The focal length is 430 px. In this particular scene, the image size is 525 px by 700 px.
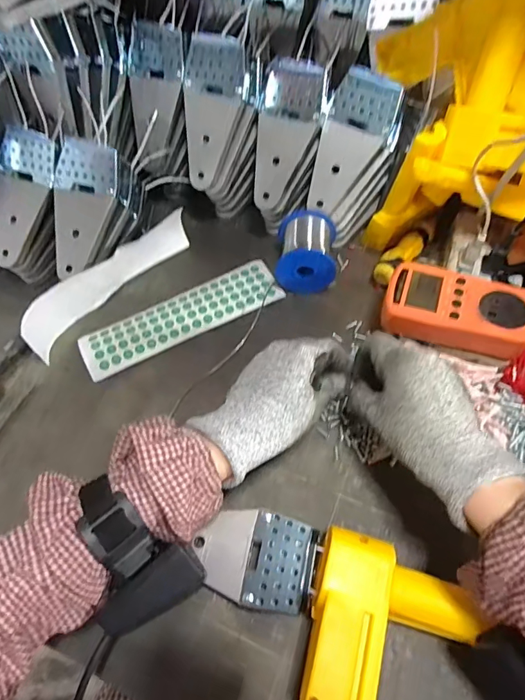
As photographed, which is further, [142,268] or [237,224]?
[237,224]

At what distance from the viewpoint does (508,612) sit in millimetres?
247

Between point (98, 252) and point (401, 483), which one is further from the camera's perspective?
point (98, 252)

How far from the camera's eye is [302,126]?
45.2 centimetres

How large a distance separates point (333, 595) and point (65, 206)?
42.8 centimetres

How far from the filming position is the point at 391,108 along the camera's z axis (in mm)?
435

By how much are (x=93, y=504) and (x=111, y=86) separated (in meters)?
0.428

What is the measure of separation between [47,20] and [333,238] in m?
0.333

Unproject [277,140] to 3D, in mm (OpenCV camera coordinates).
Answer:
(15, -219, 463)

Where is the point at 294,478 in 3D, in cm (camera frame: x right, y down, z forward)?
(2.9, 11.7, 38.6)

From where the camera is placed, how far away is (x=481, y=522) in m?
0.267

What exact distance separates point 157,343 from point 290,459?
18.1 centimetres

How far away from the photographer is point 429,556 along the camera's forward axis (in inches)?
13.72

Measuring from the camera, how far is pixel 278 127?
0.461m

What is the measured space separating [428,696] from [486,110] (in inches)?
18.54

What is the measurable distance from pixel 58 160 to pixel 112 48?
0.130 metres

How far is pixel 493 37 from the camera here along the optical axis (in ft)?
1.223

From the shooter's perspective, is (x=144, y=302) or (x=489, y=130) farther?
(x=144, y=302)

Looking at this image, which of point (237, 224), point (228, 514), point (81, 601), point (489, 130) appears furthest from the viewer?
point (237, 224)

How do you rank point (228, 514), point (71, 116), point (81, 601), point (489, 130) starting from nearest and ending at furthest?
1. point (81, 601)
2. point (228, 514)
3. point (489, 130)
4. point (71, 116)

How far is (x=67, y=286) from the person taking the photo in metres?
0.428

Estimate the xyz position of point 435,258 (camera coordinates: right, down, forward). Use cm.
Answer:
(20.1, -10.6, 51.3)

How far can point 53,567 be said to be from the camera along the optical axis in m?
0.253
